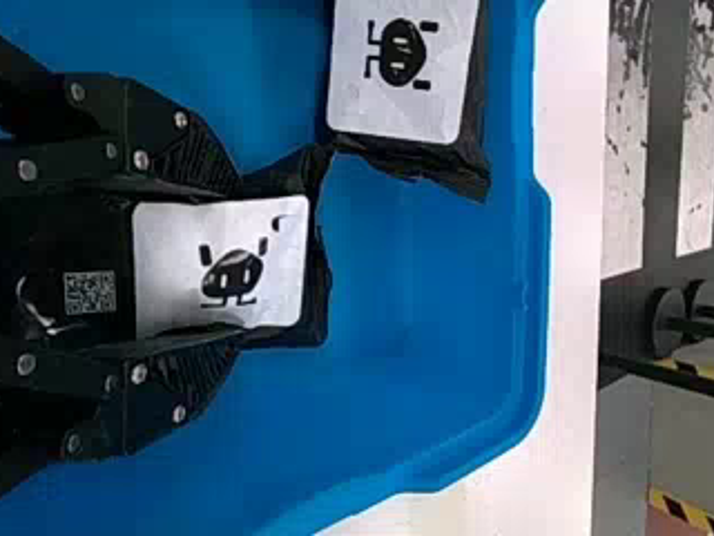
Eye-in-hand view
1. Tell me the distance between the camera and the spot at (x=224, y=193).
17.4 centimetres
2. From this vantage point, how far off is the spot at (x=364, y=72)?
19.4 centimetres
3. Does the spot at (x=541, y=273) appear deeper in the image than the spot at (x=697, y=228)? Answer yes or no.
no
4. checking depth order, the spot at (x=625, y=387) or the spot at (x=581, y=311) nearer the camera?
the spot at (x=581, y=311)
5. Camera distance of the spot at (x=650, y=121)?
183.6 centimetres
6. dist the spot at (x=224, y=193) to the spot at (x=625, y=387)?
220.8 centimetres
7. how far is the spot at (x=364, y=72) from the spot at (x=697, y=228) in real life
259.5 centimetres
